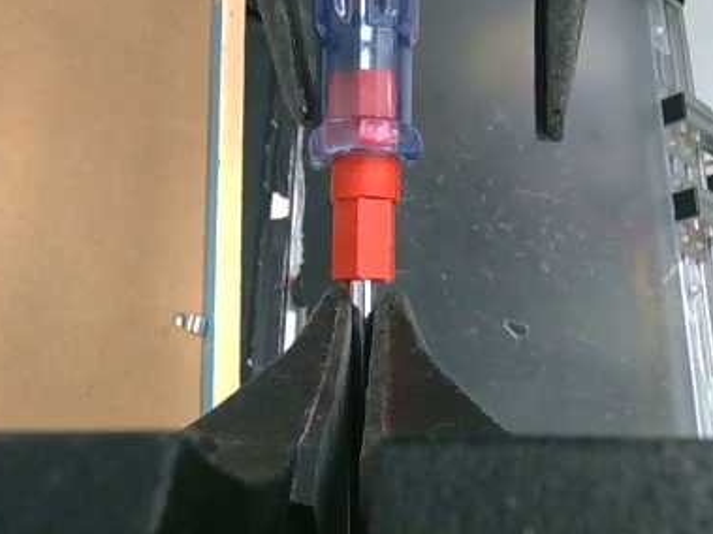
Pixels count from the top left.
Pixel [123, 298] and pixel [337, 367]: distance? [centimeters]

I get 27.2 centimeters.

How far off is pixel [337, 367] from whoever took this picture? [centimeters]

10.4 centimeters.

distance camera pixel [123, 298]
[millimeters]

Depth: 354 millimeters.

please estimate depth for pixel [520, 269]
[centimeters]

I'd say 55.3 centimeters.

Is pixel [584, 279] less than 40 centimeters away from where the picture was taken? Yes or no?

no

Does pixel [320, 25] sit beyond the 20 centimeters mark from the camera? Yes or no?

no

